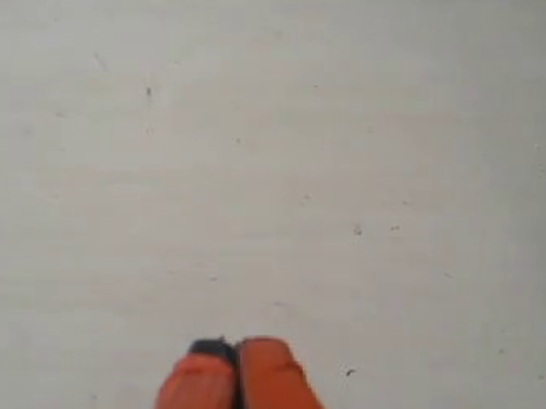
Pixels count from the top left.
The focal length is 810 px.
If I drew a straight line from the point at (x=38, y=186) to the point at (x=448, y=266), how long would it be?
Options: 0.02 m | 0.22 m | 0.10 m | 0.05 m

0.22 m

camera to the point at (x=334, y=114) distance pls
Options: 1.05 m | 0.11 m | 0.50 m | 0.24 m

0.50 m

Work out how far the point at (x=397, y=202) is from the camera's viewpoint.
Options: 0.79 m | 0.23 m | 0.43 m | 0.13 m

0.43 m

